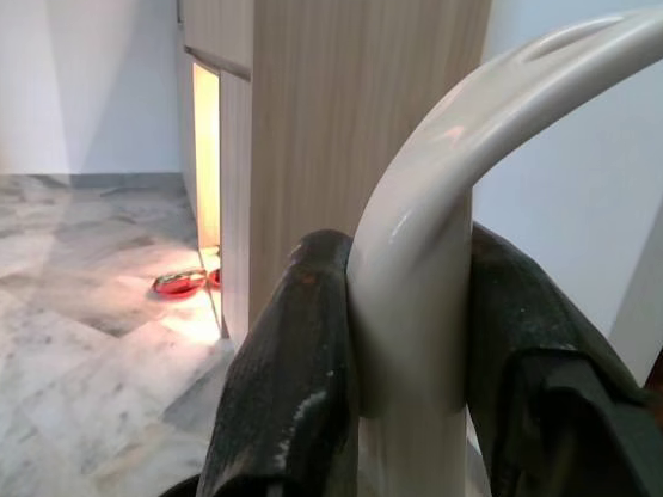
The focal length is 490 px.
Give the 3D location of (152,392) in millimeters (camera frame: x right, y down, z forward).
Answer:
(-460, 371, 1251)

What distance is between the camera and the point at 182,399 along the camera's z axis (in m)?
1.24

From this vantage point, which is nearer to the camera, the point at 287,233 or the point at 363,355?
the point at 363,355

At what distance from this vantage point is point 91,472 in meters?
1.02

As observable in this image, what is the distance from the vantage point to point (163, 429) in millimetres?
1142

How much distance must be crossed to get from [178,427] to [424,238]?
122.8 cm

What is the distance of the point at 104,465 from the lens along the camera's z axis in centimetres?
103.5

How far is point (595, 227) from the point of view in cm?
76.4

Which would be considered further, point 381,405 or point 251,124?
point 251,124

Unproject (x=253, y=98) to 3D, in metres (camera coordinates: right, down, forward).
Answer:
(-0.137, -0.266, 0.868)

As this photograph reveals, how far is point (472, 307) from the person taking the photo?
2.81 inches

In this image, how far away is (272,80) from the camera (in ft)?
2.84

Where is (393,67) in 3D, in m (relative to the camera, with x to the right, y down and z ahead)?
(0.119, -0.343, 0.918)

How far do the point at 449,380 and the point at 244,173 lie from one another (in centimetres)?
93.7

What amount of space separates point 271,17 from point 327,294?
34.14 inches

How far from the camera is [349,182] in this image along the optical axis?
3.243ft

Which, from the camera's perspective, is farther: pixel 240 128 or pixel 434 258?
pixel 240 128

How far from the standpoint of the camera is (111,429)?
113.2 cm

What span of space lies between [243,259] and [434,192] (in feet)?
3.31

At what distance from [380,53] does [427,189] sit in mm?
912

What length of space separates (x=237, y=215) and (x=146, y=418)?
543 millimetres
